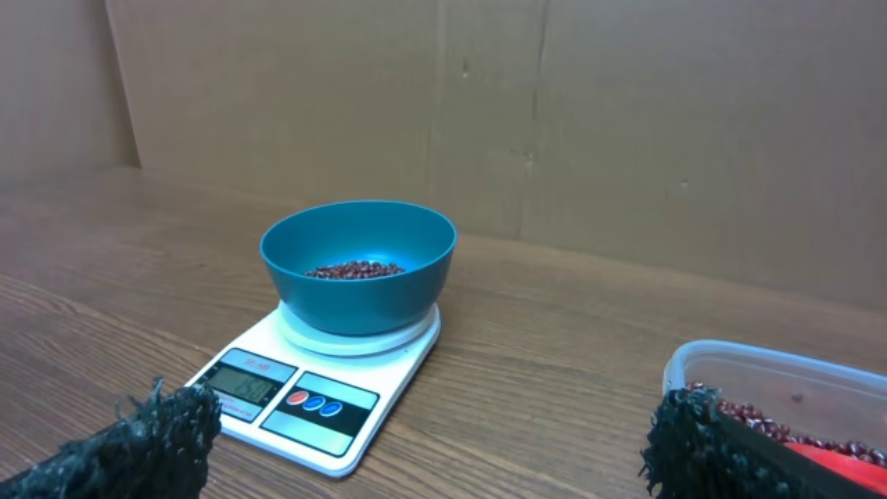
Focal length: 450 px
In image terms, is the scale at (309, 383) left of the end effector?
yes
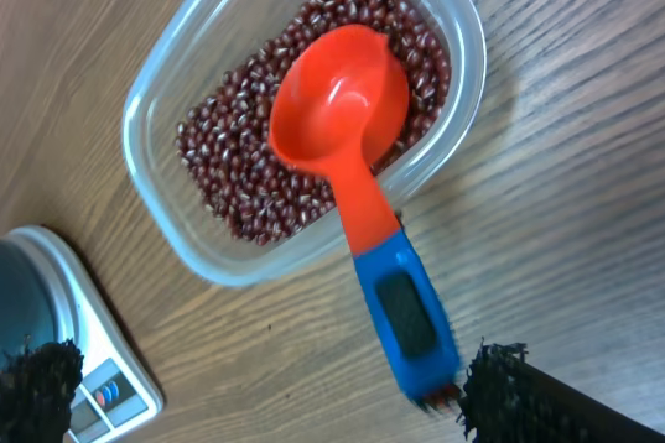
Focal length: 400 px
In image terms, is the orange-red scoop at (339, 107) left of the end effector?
no
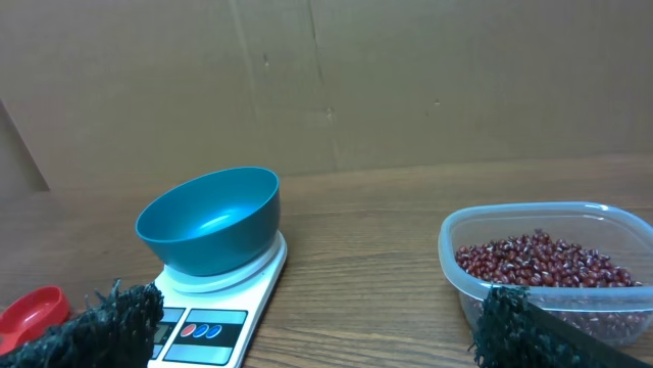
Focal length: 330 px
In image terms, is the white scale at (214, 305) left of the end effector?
yes
